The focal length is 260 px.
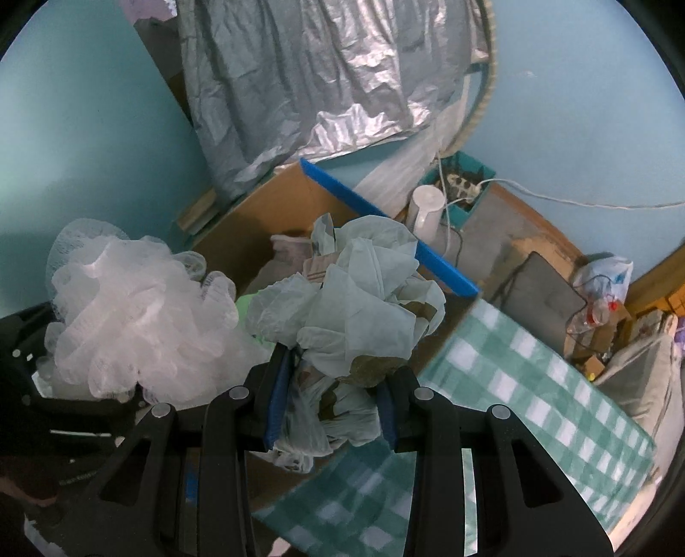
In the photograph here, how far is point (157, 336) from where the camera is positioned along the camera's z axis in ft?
0.32

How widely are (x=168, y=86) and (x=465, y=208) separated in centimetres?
111.6

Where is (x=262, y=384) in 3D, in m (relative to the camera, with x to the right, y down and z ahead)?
(-0.023, 0.036, 0.081)

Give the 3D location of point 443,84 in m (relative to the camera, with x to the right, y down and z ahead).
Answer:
(0.253, -0.438, 0.441)

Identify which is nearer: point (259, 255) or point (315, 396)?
point (315, 396)

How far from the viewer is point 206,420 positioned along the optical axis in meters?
0.06

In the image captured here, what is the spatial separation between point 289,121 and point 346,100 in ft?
0.35

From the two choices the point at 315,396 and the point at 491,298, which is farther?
the point at 491,298

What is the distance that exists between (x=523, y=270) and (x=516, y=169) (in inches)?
20.72

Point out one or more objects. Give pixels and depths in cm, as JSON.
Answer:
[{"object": "power strip", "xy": [463, 184], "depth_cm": 104.3}, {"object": "green checked cloth", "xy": [514, 386], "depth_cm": 23.3}, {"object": "white cup", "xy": [424, 210], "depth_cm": 84.9}, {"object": "open cardboard box", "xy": [274, 206], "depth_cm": 28.3}, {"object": "silver foil sheet", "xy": [321, 86], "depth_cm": 33.7}, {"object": "pouf", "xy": [129, 321], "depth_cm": 9.2}]

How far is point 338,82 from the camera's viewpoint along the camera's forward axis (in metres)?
0.34

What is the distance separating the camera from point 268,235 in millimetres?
305

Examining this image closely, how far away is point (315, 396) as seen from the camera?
0.319 ft

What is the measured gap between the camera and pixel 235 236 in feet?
0.88

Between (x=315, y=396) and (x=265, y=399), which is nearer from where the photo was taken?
(x=265, y=399)

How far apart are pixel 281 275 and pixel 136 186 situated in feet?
0.81

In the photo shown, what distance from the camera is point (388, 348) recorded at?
83mm

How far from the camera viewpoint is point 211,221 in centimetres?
38.7
